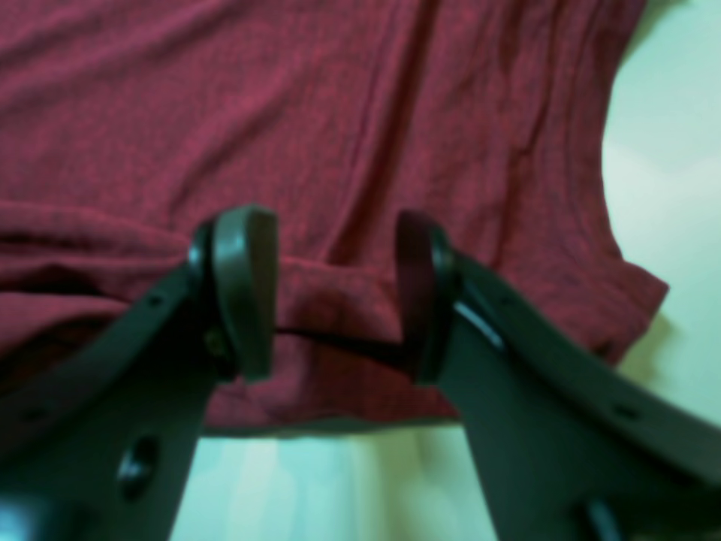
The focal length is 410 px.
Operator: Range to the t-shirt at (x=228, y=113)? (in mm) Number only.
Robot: 156
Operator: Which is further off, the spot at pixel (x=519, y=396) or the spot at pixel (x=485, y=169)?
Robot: spot at pixel (x=485, y=169)
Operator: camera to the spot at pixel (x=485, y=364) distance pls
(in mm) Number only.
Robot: 77
